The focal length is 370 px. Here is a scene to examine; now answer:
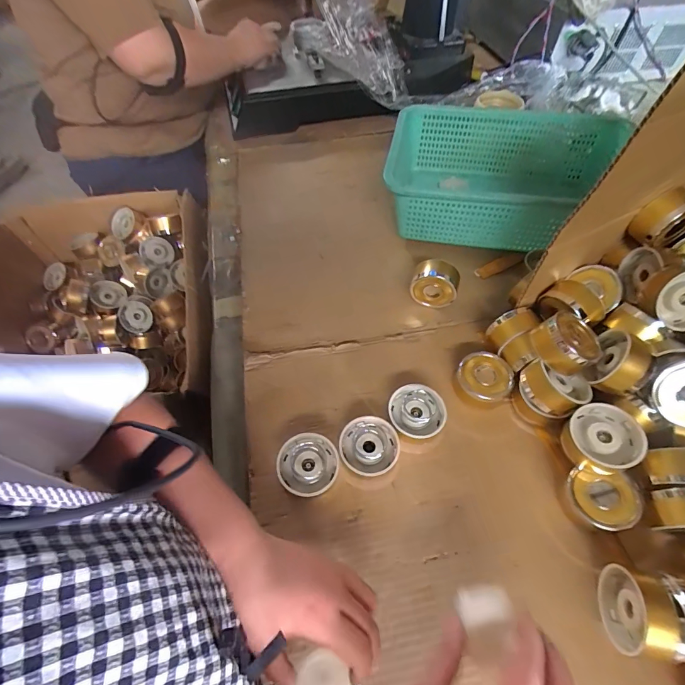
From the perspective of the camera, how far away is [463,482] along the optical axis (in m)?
0.416

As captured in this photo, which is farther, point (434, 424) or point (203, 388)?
point (203, 388)

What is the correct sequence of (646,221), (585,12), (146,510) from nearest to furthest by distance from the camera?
(146,510)
(646,221)
(585,12)

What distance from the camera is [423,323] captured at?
1.760 feet

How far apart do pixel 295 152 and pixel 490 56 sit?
77.7cm

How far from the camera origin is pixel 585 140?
65.8 centimetres

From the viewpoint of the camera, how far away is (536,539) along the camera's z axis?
38.3 centimetres

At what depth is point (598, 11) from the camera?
2.632 ft

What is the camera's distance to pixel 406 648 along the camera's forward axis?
1.118 ft

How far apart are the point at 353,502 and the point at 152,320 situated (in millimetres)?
599

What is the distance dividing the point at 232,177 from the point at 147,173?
1.101 feet

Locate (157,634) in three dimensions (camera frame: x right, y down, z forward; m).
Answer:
(-0.097, 0.153, 0.194)

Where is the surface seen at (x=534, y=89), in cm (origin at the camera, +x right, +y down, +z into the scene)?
(44.8, -58.9, 86.3)

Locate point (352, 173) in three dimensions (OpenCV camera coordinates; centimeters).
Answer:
(2.2, -35.7, 78.2)

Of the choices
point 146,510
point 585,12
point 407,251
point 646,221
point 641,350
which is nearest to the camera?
point 146,510

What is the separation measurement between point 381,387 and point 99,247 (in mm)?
728

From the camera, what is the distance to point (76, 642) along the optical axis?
165mm

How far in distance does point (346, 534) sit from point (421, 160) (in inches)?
26.98

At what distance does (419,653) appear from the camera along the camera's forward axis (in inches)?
13.35

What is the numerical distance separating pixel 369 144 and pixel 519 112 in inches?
12.36

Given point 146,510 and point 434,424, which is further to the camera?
point 434,424

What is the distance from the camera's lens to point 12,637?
0.152m

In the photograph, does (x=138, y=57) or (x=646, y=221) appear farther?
(x=138, y=57)
